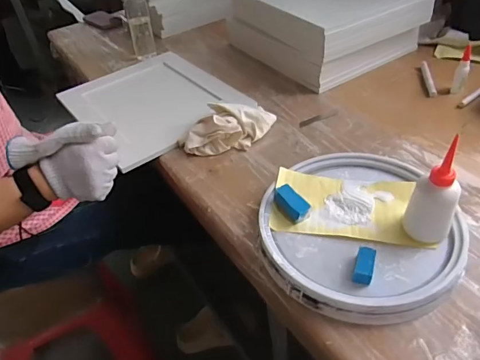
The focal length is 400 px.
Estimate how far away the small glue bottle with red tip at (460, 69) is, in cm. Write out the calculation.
Endpoints: (470, 44), (455, 94)
Physical span ≈ 11.0 cm
Span in pixels = √((470 - 455)² + (94 - 44)²) = 52 px
Distance = focal length · physical span / span in pixels = 400 · 11.0 / 52 = 84.6 cm
